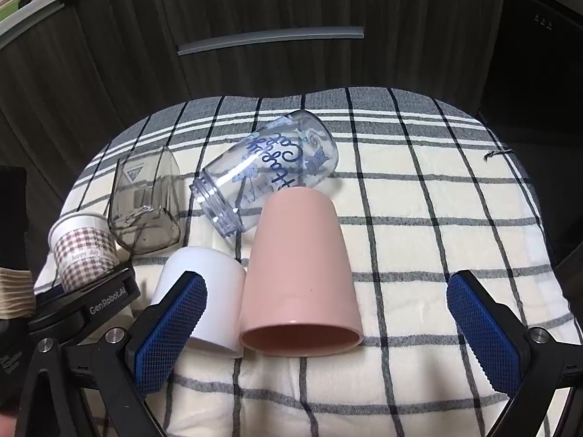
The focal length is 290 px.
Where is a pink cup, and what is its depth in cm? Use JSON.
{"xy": [299, 307], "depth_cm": 13.6}
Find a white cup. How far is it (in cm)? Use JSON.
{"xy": [216, 333], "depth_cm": 14.2}
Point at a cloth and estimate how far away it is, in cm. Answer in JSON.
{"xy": [425, 207], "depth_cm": 26.0}
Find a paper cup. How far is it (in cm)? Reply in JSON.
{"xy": [82, 243], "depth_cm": 17.0}
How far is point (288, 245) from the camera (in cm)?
16.9
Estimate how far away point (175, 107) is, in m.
0.405
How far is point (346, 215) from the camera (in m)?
0.260
